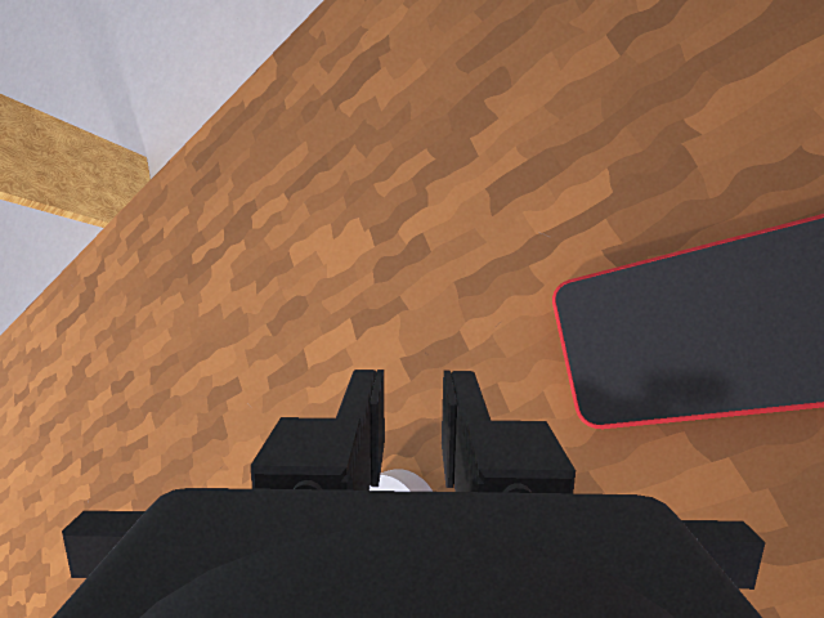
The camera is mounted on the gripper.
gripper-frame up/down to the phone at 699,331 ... up by 6mm
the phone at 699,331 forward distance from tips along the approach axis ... 57mm
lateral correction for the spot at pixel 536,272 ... right
